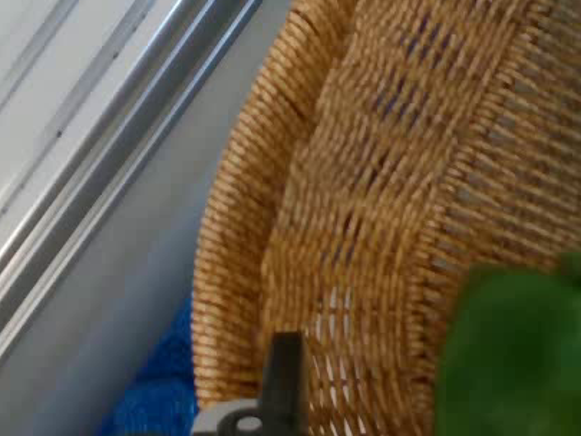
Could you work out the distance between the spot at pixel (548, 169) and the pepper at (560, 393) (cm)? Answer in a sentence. The distance from the spot at pixel (548, 169) to the pepper at (560, 393) is 7.5 centimeters.
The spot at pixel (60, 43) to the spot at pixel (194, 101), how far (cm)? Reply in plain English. Straight-line distance, the spot at pixel (60, 43) to the spot at pixel (194, 101): 6.3 centimeters.
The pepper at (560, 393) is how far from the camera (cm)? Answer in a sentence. The distance from the camera to the pepper at (560, 393) comes out to 22.9 centimeters.
